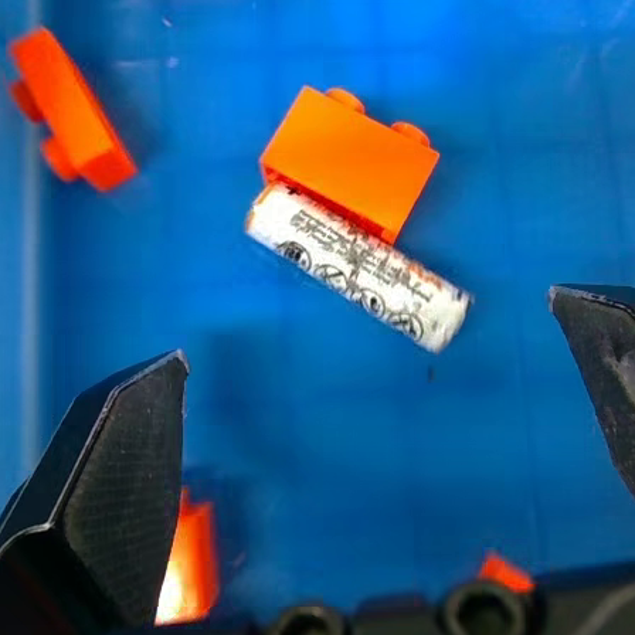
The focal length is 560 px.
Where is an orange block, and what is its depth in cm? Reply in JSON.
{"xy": [350, 165], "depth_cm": 11.3}
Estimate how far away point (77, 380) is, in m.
0.12
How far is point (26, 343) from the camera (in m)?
0.12
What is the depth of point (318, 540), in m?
0.12
